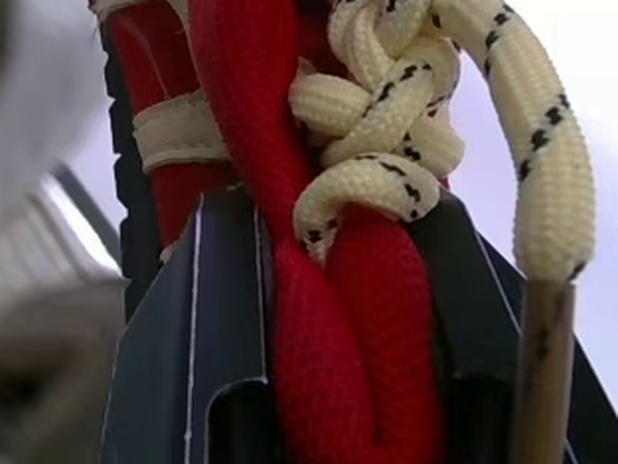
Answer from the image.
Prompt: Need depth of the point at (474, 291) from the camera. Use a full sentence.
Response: Seen from the camera, the point at (474, 291) lies at a depth of 2.7 inches.

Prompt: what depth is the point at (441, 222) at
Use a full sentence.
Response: The point at (441, 222) sits 3.0 inches from the camera.

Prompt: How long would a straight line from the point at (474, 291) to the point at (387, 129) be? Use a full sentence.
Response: The point at (387, 129) lies at a distance from the point at (474, 291) of about 0.7 inches.

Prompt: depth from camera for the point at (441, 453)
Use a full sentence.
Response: In this image, the depth of the point at (441, 453) is roughly 2.5 inches.

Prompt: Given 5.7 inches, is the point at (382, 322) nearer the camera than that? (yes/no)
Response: yes

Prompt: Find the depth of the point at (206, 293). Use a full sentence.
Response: As far as I can tell, the point at (206, 293) is 2.6 inches from the camera.

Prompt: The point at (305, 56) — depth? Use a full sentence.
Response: Measured from the camera, the point at (305, 56) is 3.1 inches away.

